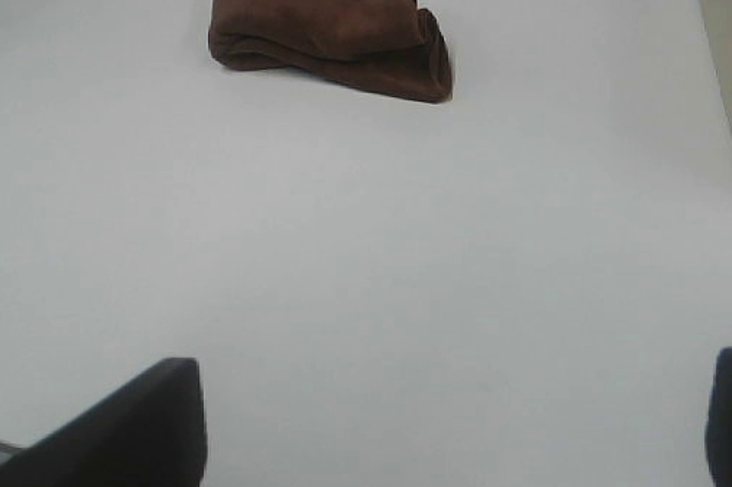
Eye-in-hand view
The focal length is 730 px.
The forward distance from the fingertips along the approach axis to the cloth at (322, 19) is forty-three centimetres.
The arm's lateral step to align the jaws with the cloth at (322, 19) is eight centimetres left.
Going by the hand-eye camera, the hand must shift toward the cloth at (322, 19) up.
